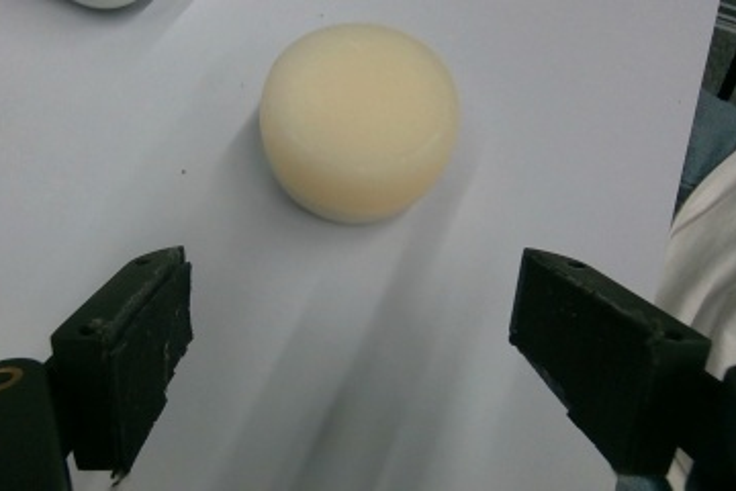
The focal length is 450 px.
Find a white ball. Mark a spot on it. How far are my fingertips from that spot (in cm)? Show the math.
Where the fingertips would meet: at (350, 275), depth ~ 11.4 cm
White ball: at (358, 97), depth ~ 14.1 cm
Ahead = object depth - fingertip depth = 14.1 - 11.4 = 2.7 cm
Right of the fingertips ~ 0.5 cm
Down from the fingertips ~ -5.5 cm
Straight-line distance = sqrt(ahead**2 + right**2 + down**2) = sqrt(2.7**2 + 0.5**2 + (-5.5)**2) = 6.1 cm
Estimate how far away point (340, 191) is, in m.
0.137
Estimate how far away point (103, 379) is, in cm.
6.5
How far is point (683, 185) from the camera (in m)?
0.263
